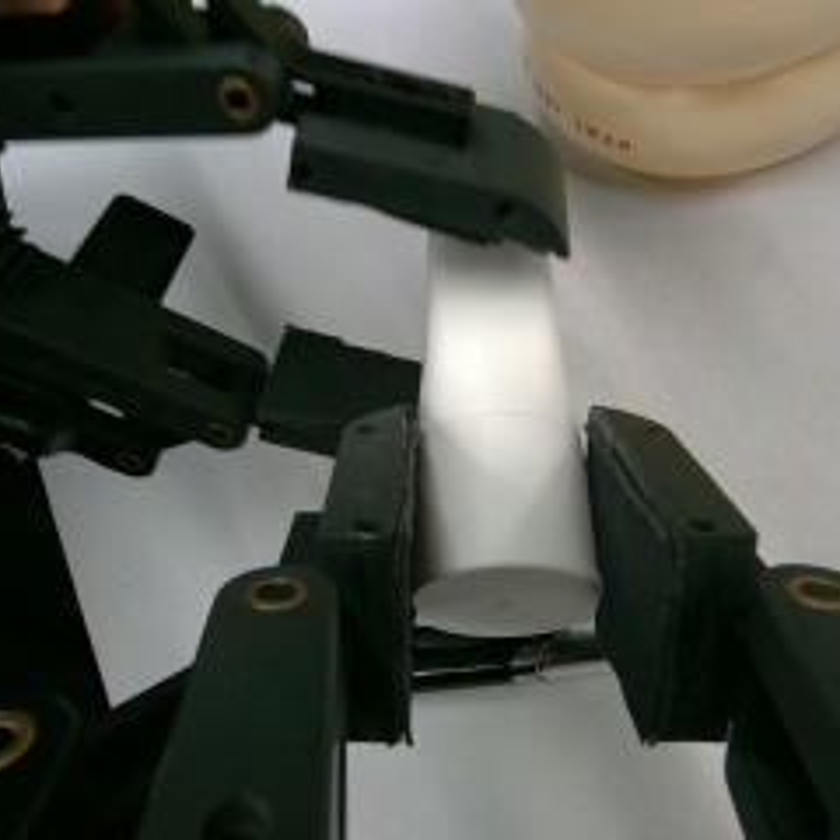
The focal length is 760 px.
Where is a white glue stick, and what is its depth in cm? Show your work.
Location: (495, 351)
Opposite edges: (506, 632), (513, 247)
Span in pixels = sqrt((513 - 506)**2 + (632 - 247)**2) = 385 px
Physical span ~ 4.9 cm
Distance from the camera = focal length * physical span / span in pixels = 760 * 4.9 / 385 = 9.7 cm
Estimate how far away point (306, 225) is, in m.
0.245
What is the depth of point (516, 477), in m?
0.081
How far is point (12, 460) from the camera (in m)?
0.481
